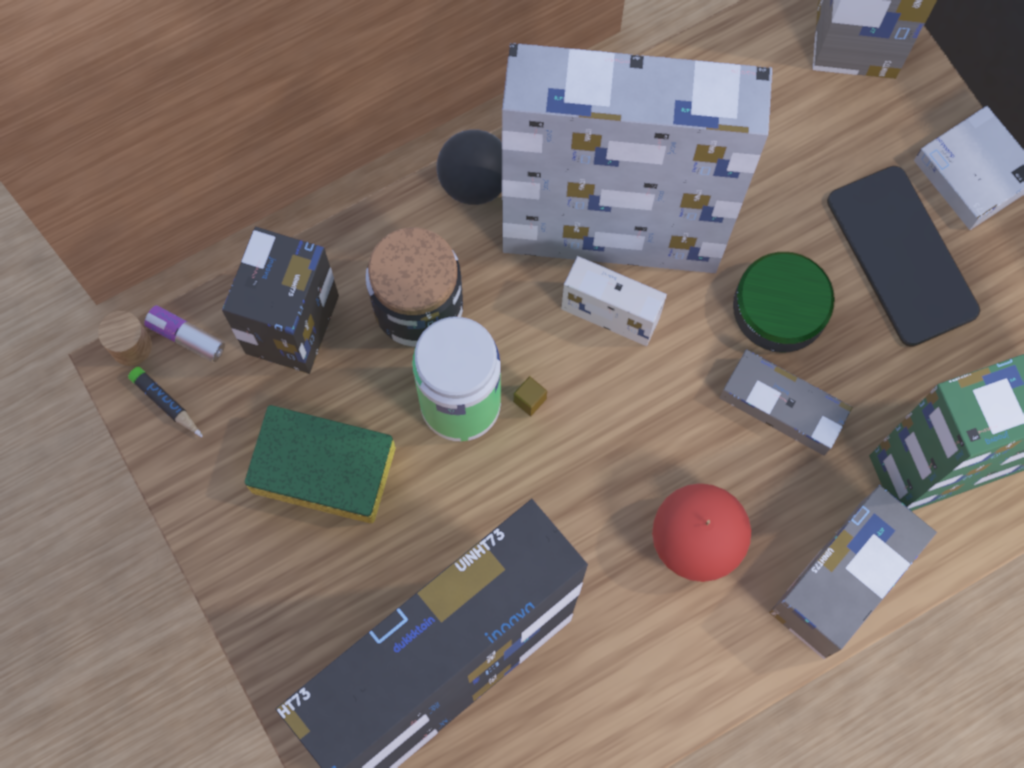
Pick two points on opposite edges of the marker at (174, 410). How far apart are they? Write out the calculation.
Real size: about 8.5 cm
Opposite edges: (132, 370), (202, 436)
Apparent size = sqrt((202 - 132)^2 + (436 - 370)^2) = 96 px
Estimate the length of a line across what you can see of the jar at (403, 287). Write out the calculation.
Real size: about 7.7 cm
Opposite edges: (370, 296), (460, 274)
Apparent size = sqrt((460 - 370)^2 + (296 - 274)^2) = 93 px
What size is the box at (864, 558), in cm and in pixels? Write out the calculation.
Real size: about 13.8 cm
Opposite edges: (799, 637), (907, 508)
Apparent size = sqrt((907 - 799)^2 + (637 - 508)^2) = 168 px
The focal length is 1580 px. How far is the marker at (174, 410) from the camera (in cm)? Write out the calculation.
Distance = focal length * real size / apparent size = 1580 * 8.5 / 96 = 139.9 cm
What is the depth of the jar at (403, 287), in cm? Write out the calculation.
Distance = focal length * real size / apparent size = 1580 * 7.7 / 93 = 130.8 cm
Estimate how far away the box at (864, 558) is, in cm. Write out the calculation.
Distance = focal length * real size / apparent size = 1580 * 13.8 / 168 = 129.8 cm
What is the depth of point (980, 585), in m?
2.107
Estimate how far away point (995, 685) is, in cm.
207.1
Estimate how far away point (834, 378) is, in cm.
138.5
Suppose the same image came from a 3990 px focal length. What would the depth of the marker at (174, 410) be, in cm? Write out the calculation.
Distance = focal length * real size / apparent size = 3990 * 8.5 / 96 = 353.3 cm
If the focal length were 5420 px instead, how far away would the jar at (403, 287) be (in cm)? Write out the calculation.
Distance = focal length * real size / apparent size = 5420 * 7.7 / 93 = 448.8 cm
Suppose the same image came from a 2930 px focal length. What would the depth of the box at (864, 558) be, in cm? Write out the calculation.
Distance = focal length * real size / apparent size = 2930 * 13.8 / 168 = 240.7 cm
